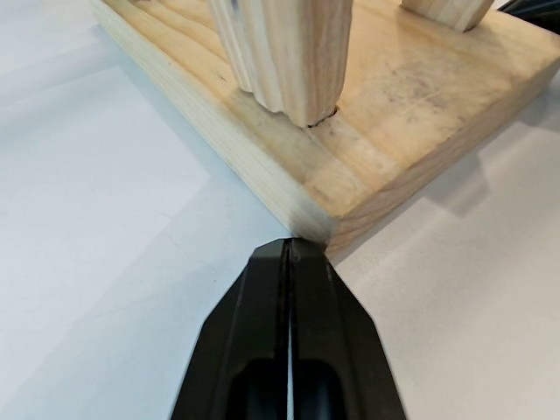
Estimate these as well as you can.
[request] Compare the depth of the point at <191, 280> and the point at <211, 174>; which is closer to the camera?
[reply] the point at <191, 280>
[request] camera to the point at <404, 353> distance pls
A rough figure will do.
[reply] 0.09 m
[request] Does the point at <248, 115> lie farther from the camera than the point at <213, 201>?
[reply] no
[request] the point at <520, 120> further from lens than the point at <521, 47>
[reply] yes
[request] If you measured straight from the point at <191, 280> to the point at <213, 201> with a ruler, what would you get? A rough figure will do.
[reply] 0.04 m
